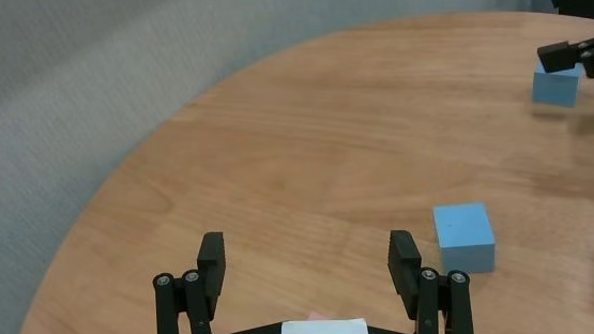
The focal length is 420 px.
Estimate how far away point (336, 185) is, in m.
0.344
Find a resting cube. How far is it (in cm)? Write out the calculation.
Position in the image: (461, 224)
Opposite edges: (439, 240), (492, 236)
Span in pixels = sqrt((492 - 439)**2 + (240 - 236)**2) = 53 px
Actual span ~ 2.9 cm
Depth = focal length * actual span / span in pixels = 420 * 2.9 / 53 = 23.0 cm
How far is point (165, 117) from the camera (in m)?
0.504
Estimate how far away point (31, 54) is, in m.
0.386
